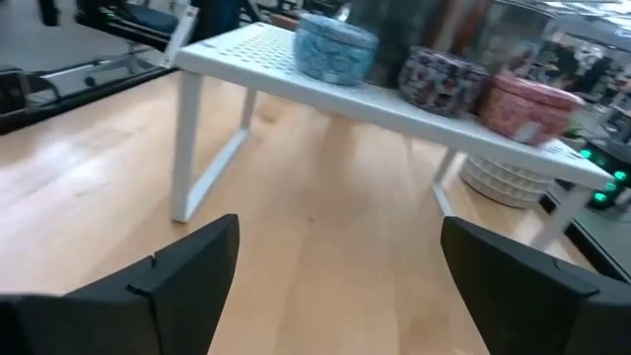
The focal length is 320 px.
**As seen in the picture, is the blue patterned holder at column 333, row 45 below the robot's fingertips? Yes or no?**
no

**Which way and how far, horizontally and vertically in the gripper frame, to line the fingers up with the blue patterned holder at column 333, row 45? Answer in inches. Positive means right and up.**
[0.1, 2.5]

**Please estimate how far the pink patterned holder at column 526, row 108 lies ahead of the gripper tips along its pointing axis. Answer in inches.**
5.2

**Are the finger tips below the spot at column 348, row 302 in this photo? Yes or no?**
no

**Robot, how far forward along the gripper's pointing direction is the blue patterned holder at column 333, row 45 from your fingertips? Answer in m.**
0.141

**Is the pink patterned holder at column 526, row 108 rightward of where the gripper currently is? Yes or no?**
yes

